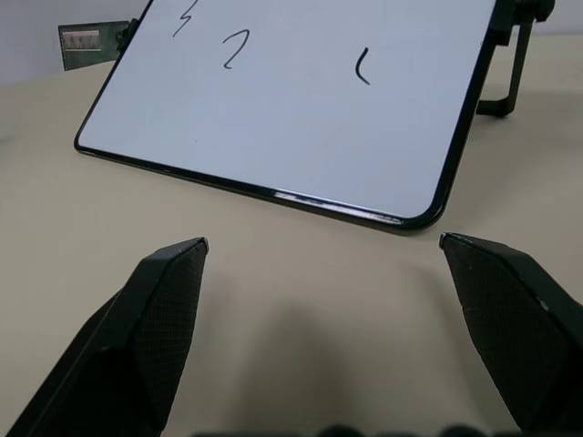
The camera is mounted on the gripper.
1. what is distance of the surface at [132, 163] to the camera
9.1 inches.
2. Is the surface at [237, 419] or the surface at [332, 218] the nearer one?
The surface at [237, 419].
3. Estimate depth: the surface at [545, 310].
2.5 inches.
4. Camera-wise, the surface at [570, 318] or the surface at [441, 156], which is closer?
The surface at [570, 318].
5. Depth estimate for the surface at [322, 370], please.
4.2 inches.
6. The surface at [237, 419] to the surface at [132, 163], how far?
7.2 inches.
